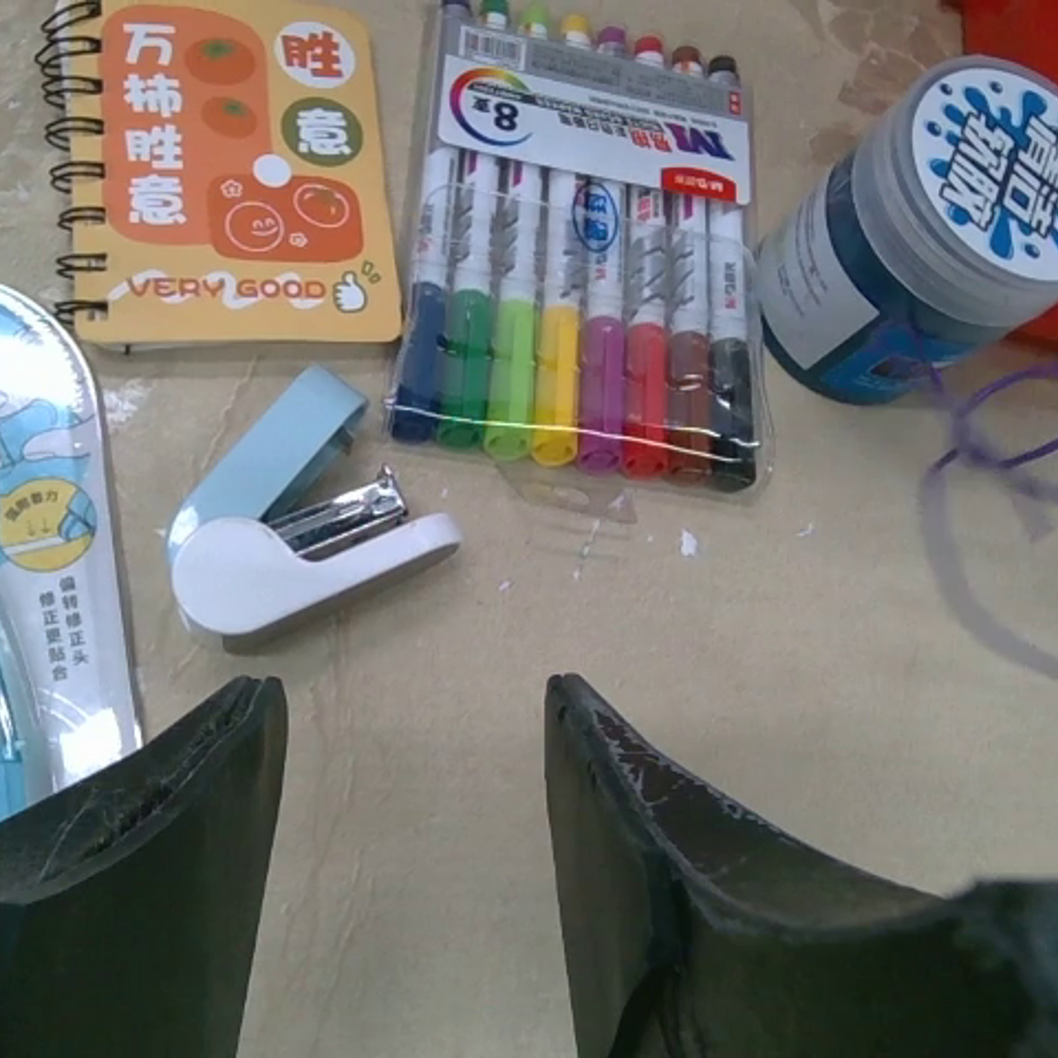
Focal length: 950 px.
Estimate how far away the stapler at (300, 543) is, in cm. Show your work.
True size ~ 4.3 cm
Edge pixels: (233, 448), (343, 603)
Size in pixels = sqrt((343 - 233)**2 + (603 - 448)**2) = 190 px
Distance from the camera = focal length * true size / size in pixels = 950 * 4.3 / 190 = 21.5 cm
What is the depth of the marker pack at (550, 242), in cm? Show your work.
True size ~ 9.9 cm
Edge pixels: (407, 227), (751, 264)
Size in pixels = sqrt((751 - 407)**2 + (264 - 227)**2) = 346 px
Distance from the camera = focal length * true size / size in pixels = 950 * 9.9 / 346 = 27.2 cm
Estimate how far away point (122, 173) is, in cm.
23.5
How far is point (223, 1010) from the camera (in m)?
0.108
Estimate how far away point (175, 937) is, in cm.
8.9
